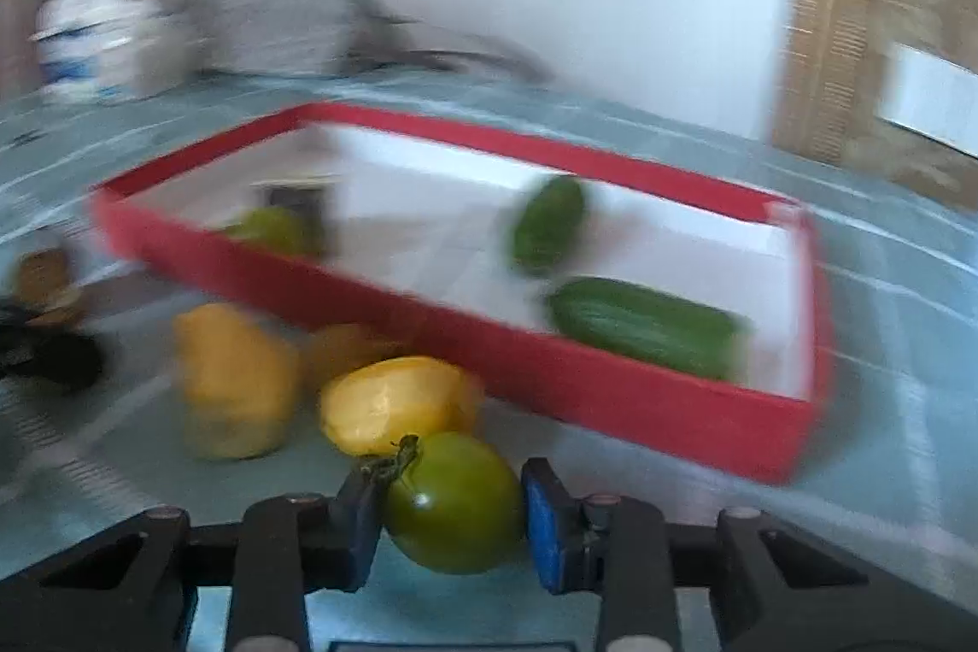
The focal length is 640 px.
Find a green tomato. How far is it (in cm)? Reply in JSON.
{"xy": [454, 508], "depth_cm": 12.1}
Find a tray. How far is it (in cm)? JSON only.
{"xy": [426, 199], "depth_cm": 35.0}
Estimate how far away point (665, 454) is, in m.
0.197
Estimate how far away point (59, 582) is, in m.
0.065
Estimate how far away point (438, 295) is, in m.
0.270
